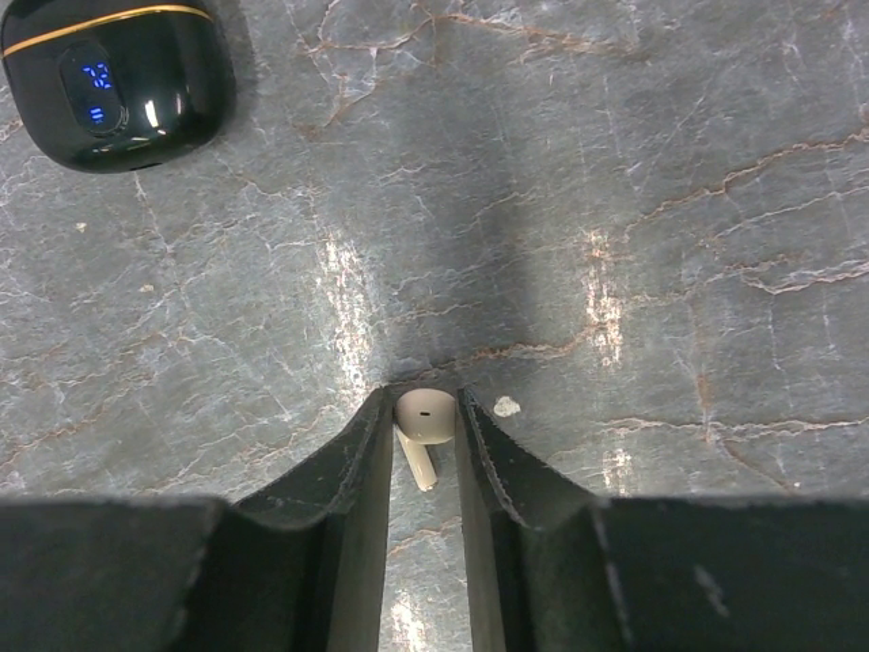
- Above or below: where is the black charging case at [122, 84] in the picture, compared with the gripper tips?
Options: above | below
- above
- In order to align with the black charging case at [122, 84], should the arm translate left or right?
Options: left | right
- left
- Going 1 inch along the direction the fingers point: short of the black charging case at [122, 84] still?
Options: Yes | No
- Yes
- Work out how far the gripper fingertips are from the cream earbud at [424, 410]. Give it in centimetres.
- 0.5 centimetres
